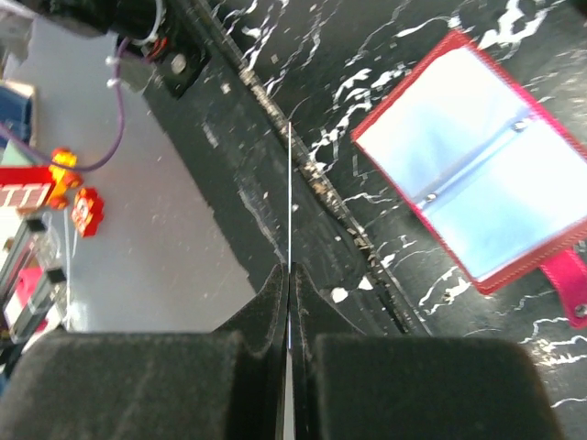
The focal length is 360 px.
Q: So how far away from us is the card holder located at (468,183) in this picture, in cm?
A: 25.1 cm, roughly.
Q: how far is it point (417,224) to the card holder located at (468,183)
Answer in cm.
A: Around 4.8 cm.
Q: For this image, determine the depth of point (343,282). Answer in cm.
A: That's 32.6 cm.
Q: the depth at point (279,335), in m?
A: I'd estimate 0.076 m.
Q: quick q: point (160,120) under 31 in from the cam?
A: Yes
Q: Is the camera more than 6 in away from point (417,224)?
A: Yes
